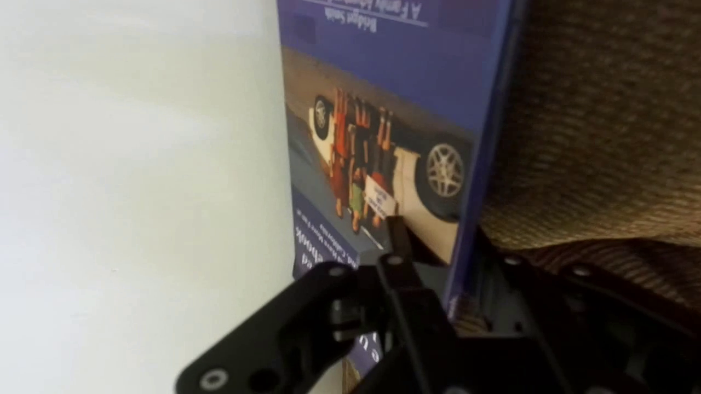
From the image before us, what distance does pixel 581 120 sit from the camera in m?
0.131

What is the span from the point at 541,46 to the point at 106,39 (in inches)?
9.16

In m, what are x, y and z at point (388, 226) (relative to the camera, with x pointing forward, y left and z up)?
(0.156, -0.014, -0.011)

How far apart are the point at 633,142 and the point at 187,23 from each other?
0.787 ft

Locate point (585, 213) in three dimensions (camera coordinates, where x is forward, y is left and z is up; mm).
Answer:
(152, -87, -6)

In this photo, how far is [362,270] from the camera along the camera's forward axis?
13.0 centimetres

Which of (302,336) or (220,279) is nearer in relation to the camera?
(302,336)

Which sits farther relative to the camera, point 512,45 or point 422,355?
point 512,45

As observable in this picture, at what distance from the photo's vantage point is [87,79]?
0.785ft

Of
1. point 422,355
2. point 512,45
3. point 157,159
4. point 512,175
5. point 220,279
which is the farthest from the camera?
point 220,279

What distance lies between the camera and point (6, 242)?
269 mm

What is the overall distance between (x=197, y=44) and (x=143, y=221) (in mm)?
130

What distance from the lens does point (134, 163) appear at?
0.269 metres

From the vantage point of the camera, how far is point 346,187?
195 mm

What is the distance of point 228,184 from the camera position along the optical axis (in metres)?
0.295

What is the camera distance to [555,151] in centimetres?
14.0

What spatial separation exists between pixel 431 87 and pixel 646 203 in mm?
90
